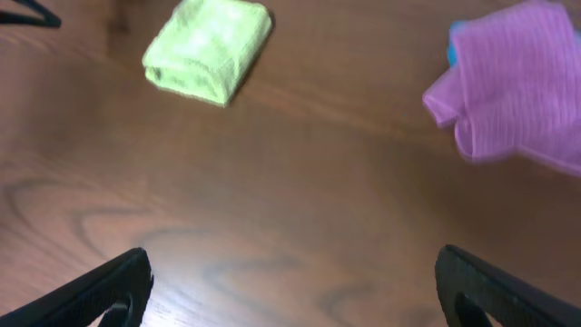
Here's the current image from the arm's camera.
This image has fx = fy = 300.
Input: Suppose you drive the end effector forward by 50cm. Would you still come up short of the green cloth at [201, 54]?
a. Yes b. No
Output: b
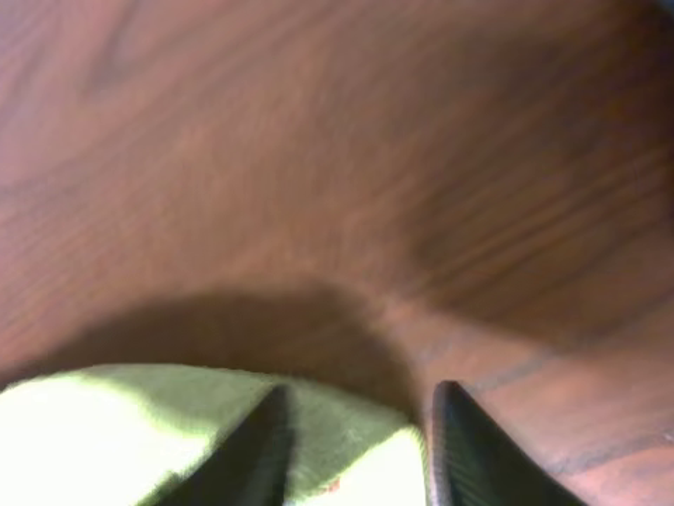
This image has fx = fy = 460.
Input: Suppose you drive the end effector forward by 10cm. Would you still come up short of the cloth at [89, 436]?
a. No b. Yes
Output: a
